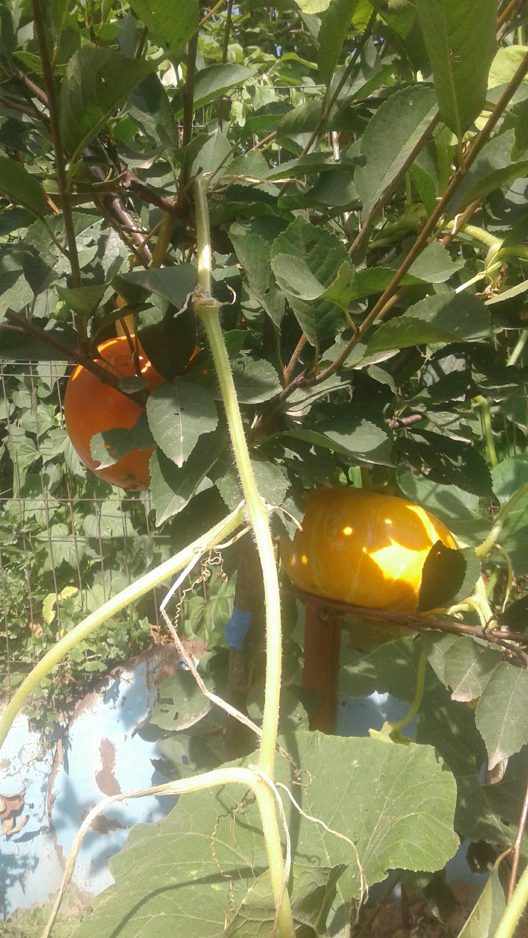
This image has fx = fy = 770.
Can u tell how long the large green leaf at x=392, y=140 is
11.5 cm
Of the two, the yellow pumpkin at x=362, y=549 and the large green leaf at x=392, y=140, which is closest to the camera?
the large green leaf
